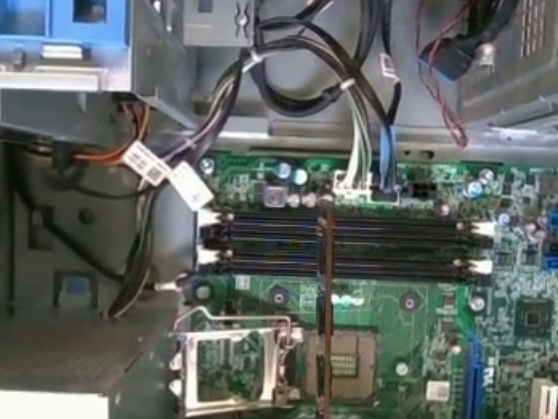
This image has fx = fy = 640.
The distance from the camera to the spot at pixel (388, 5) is 35.9 centimeters.
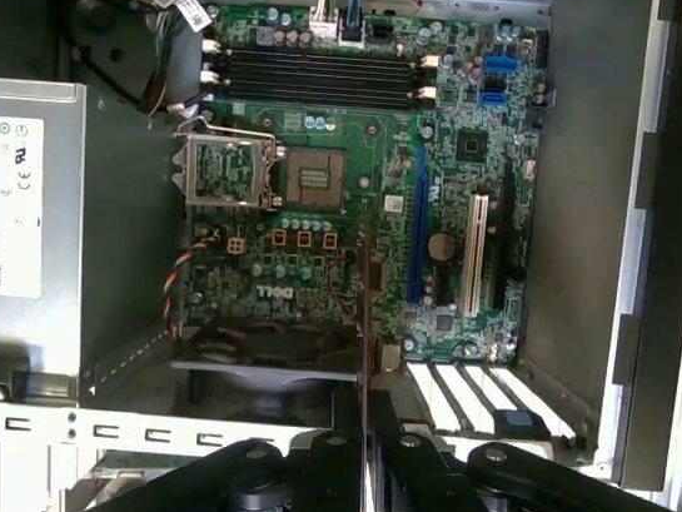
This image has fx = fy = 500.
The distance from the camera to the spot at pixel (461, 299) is 36.1 centimeters.
